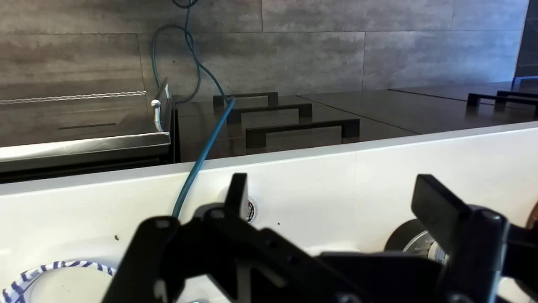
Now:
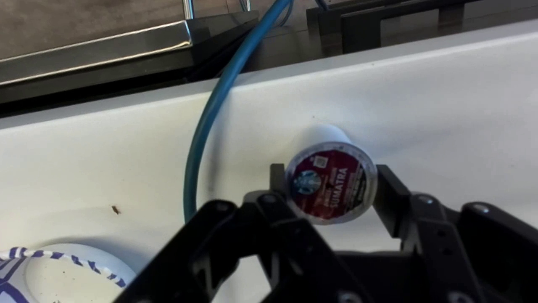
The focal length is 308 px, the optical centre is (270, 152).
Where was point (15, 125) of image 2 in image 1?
[62, 186]
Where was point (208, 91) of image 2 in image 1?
[187, 172]
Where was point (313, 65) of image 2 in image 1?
[236, 161]
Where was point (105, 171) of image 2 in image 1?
[115, 214]
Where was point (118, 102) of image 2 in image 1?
[130, 174]
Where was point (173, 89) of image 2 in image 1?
[162, 169]
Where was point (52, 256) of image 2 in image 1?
[82, 265]
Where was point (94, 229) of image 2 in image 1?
[95, 252]
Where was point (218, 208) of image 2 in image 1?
on the gripper
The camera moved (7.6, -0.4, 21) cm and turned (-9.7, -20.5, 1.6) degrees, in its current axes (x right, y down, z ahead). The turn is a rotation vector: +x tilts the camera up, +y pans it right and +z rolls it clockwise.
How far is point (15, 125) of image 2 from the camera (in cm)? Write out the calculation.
Match in image 1: (62, 186)
Lens distortion: small
With the camera's turn undone = (62, 186) rotated by (9.7, 20.5, -1.6) degrees = (197, 136)
Shift in x = 197 - 15 = 182 px
Pixels from centre = 197 - 270 = -73 px
Depth = (focal length × move right - pixels from centre × move ahead) / shift = (308 × 7.6 - (-73) × 21) / 182 = (2340.8 - (-1533)) / 182 = 3873.8 / 182 = 21.3 cm
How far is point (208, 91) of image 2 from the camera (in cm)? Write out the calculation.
Match in image 1: (187, 172)
Lens distortion: small
With the camera's turn undone = (187, 172) rotated by (9.7, 20.5, -1.6) degrees = (299, 120)
Shift in x = 299 - 208 = 91 px
Pixels from centre = 299 - 270 = 29 px
Depth = (focal length × move right - pixels from centre × move ahead) / shift = (308 × 7.6 - 29 × 21) / 91 = (2340.8 - 609) / 91 = 1731.8 / 91 = 19.0 cm
